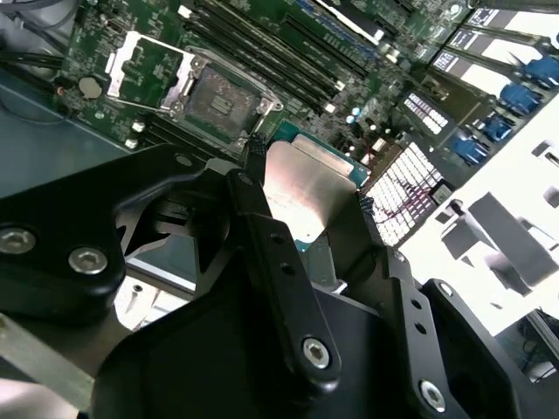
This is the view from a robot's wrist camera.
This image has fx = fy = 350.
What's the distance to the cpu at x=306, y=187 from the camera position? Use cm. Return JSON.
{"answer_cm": 14.7}
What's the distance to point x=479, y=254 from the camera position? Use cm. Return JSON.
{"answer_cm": 45.5}
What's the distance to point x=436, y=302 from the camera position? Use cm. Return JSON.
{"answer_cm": 10.6}
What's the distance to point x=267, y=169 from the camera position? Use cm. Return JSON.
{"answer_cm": 14.2}
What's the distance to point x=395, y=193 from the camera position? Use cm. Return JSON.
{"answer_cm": 41.3}
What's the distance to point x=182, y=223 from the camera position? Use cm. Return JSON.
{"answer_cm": 10.4}
